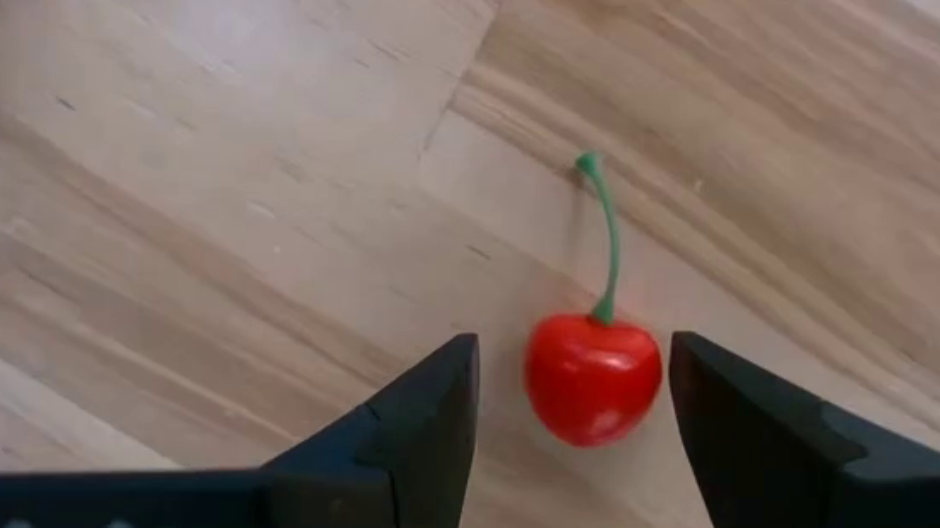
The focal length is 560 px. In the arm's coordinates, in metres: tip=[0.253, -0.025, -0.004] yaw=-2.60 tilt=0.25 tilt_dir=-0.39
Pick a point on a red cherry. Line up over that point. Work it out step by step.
Red cherry: pixel (594, 376)
Where the gripper would land: (582, 357)
Error right in the image ≈ 0.002 m
Error up in the image ≈ -0.002 m
Image right, in the arm's axes = (cos(yaw), sin(yaw)) = (cos(-2.60), sin(-2.60)) = (-0.857, -0.516)
Image up, in the arm's axes = (-sin(yaw), cos(yaw)) = (0.516, -0.857)
Move = error right × image right + error up × image up = 0.002 × (-0.857, -0.516) + (-0.002) × (0.516, -0.857) = (-0.003, 0.001) m
New position = tip + move = (0.253, -0.025) + (-0.003, 0.001) = (0.250, -0.024) m
Length of the move = √((-0.003)² + 0.001²) = 0.003 m
Lined up already (within 0.02 m)? 0.003 < 0.02, so yes
